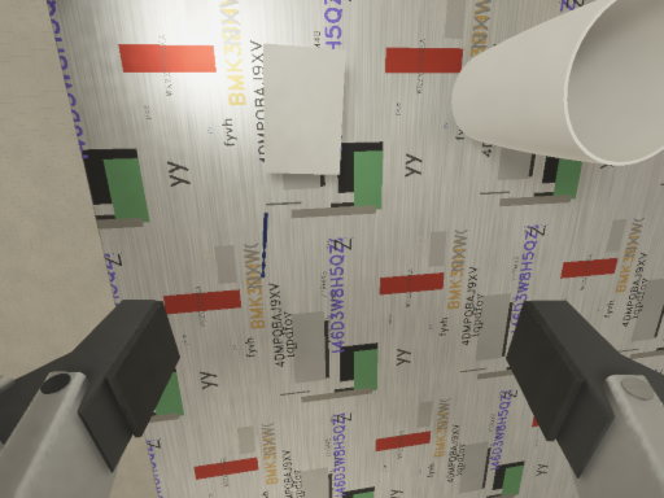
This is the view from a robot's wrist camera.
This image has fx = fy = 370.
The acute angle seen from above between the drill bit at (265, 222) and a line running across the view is 84°.
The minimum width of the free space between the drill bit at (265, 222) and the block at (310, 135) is 39 mm.
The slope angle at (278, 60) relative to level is 0°.
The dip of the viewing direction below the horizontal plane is 69°.
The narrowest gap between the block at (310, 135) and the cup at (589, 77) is 100 mm.
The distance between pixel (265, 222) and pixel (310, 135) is 90 mm.
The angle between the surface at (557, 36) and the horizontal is 89°.
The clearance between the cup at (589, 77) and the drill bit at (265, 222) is 184 mm.
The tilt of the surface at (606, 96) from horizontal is 87°.
